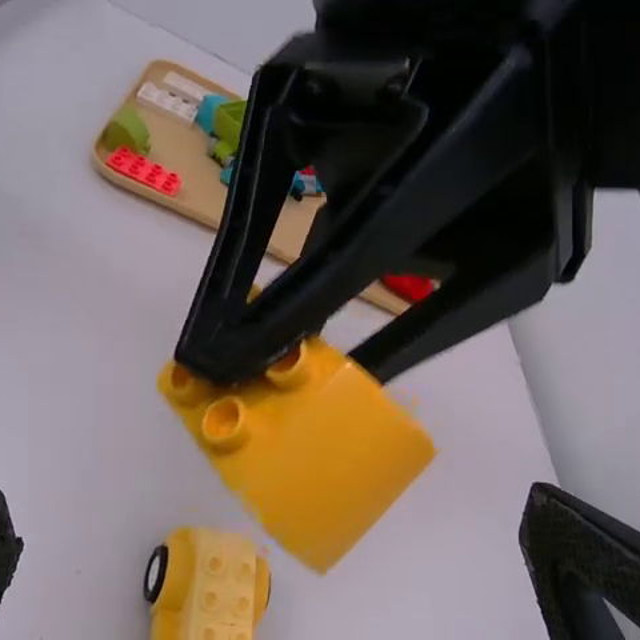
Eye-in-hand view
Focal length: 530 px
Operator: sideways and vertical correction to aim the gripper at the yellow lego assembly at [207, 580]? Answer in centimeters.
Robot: Left: 2.8 centimeters, then down: 14.4 centimeters
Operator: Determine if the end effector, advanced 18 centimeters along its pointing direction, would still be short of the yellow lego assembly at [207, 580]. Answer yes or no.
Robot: No
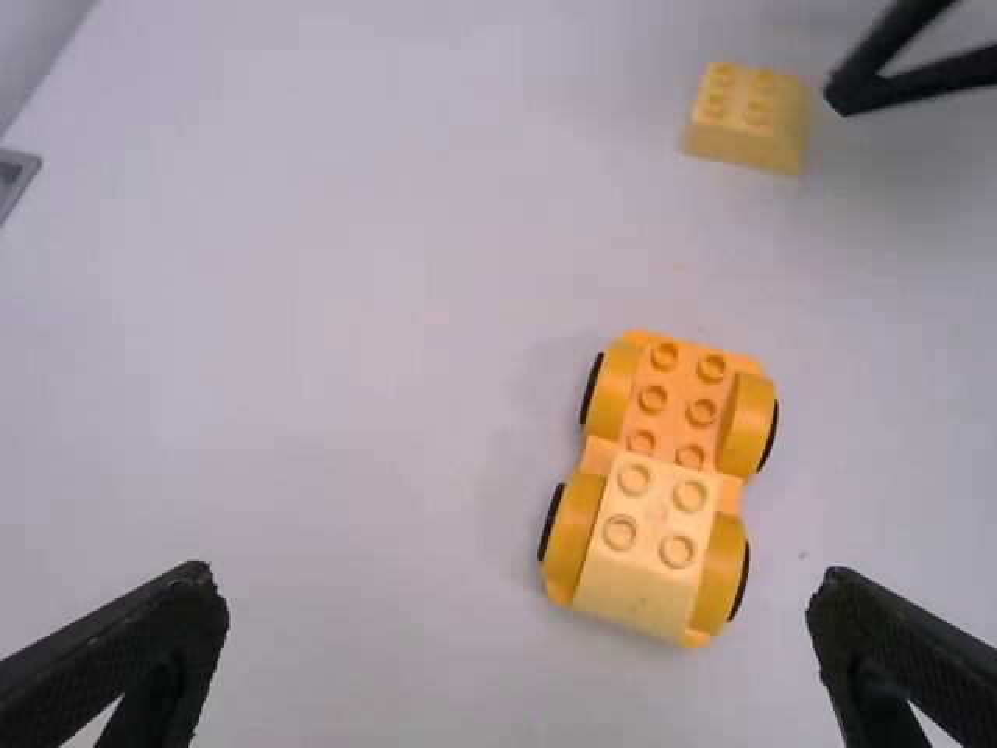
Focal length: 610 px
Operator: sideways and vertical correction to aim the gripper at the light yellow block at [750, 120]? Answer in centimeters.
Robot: Right: 9.5 centimeters, then up: 5.9 centimeters
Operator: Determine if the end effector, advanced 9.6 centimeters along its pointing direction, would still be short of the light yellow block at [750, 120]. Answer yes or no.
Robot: Yes
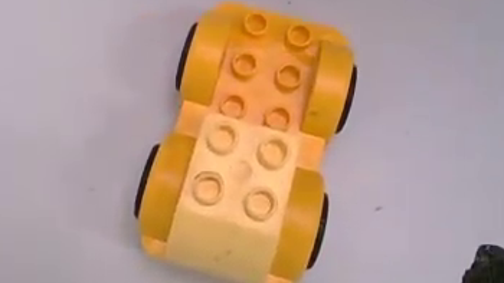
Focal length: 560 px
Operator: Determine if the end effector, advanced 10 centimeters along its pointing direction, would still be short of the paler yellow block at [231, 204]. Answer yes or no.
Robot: No
